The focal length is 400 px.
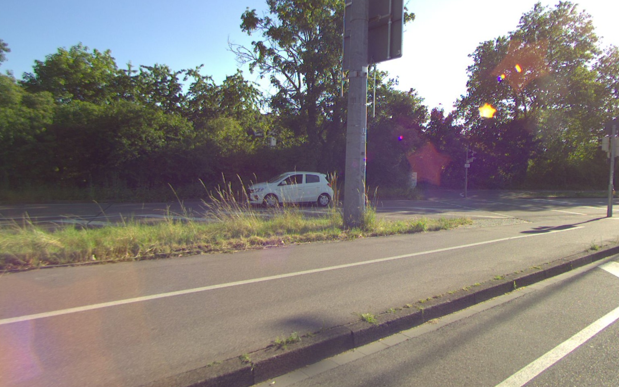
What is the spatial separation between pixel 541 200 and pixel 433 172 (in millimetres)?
10048

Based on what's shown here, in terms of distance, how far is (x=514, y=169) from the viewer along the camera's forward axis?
118 feet

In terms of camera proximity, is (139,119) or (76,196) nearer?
(76,196)

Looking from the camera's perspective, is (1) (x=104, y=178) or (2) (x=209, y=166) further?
(2) (x=209, y=166)

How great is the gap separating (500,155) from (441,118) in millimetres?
6639

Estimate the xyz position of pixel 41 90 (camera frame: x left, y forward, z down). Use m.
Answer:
(14.48, 21.99, -5.36)

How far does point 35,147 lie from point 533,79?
33.0m

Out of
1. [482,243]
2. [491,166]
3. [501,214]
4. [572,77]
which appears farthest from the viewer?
[491,166]

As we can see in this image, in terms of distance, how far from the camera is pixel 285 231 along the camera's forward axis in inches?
315

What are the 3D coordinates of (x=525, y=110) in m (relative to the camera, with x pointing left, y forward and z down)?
(-19.93, 35.89, -7.36)

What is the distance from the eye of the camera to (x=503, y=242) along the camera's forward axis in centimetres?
801

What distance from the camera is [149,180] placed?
1830 centimetres

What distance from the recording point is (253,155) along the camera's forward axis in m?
23.3

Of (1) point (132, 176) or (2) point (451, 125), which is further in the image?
(2) point (451, 125)

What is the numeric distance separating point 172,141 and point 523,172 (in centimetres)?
3175

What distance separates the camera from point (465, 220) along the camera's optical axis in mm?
12133

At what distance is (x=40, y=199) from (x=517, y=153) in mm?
34961

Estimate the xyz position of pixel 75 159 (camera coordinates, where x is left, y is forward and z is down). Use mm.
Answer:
(10538, 18381, -1488)

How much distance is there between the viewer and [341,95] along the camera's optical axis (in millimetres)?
9772

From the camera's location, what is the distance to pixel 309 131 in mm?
22739

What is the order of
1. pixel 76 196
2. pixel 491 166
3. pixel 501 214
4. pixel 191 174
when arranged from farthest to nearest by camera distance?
1. pixel 491 166
2. pixel 191 174
3. pixel 76 196
4. pixel 501 214

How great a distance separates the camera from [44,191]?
1734cm

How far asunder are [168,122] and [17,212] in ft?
27.8
